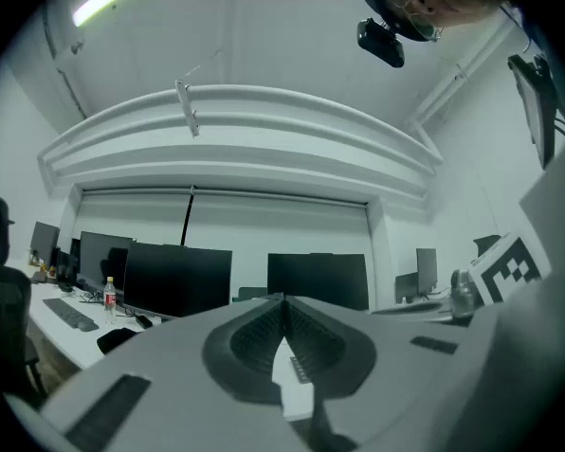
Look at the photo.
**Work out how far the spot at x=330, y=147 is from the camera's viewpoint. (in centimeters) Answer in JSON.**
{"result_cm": 116.8}

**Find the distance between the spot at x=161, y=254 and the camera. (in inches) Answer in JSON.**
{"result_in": 20.4}

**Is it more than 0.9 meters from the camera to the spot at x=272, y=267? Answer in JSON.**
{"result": false}

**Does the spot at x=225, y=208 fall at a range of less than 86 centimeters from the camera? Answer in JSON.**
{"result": false}

